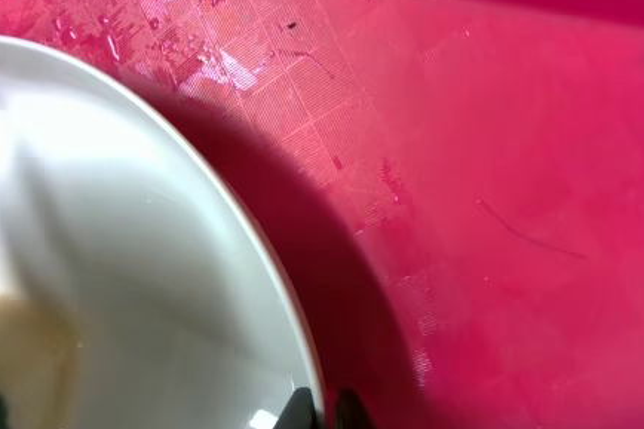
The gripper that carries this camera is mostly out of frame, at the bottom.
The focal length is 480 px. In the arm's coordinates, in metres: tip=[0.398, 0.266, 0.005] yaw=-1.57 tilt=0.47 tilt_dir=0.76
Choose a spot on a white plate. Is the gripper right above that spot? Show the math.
White plate: at (11, 143)
Spot straight below the gripper: (341, 387)
Gap right in the image: about -0.091 m
Gap up in the image: about 0.055 m
Image right, in the arm's axes = (cos(yaw), sin(yaw)) = (cos(-1.57), sin(-1.57)) = (0.001, -1.000)
Image up, in the arm's axes = (-sin(yaw), cos(yaw)) = (1.000, 0.001)
Move = gap right * image right + gap up * image up = -0.091 * (0.001, -1.000) + 0.055 * (1.000, 0.001) = (0.055, 0.091) m
New position = tip + move = (0.398, 0.266) + (0.055, 0.091) = (0.453, 0.357) m
Distance to move = sqrt(0.055^2 + 0.091^2) = 0.106 m
Lined up (within 0.02 m)? 0.106 >= 0.02, so no
